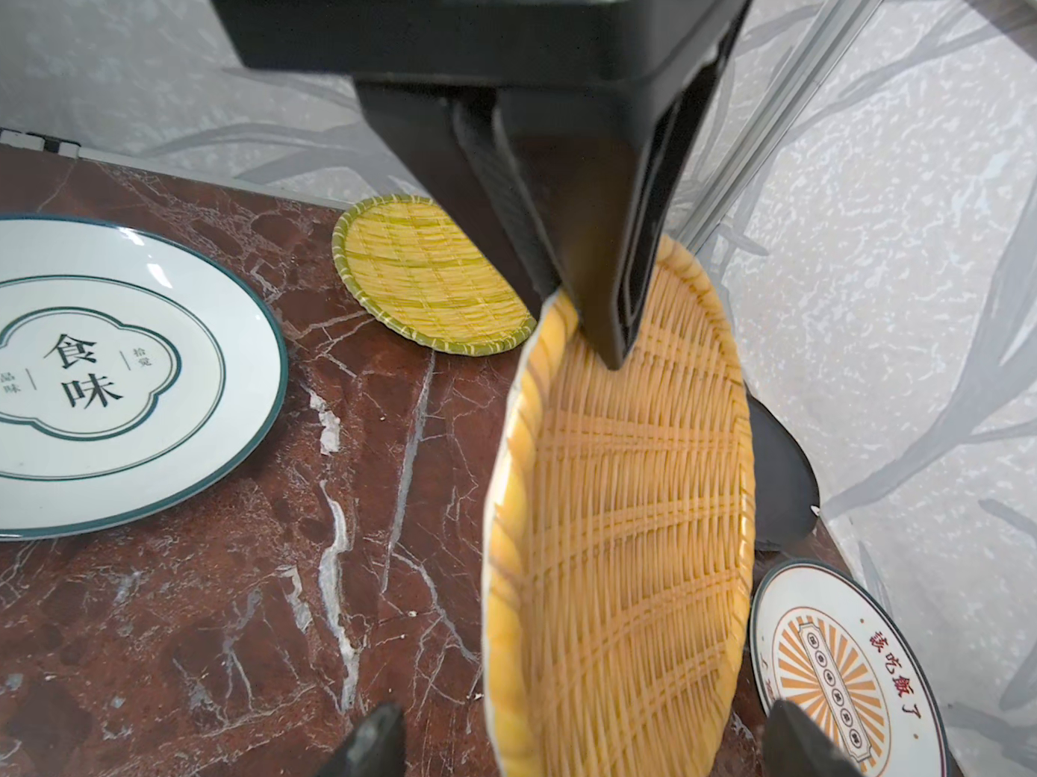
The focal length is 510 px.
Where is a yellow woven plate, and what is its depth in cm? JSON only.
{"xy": [411, 265], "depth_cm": 44.8}
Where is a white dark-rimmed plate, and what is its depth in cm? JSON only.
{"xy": [87, 364], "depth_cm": 28.8}
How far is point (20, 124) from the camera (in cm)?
40.1
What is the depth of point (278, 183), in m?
0.50
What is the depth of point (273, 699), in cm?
25.0
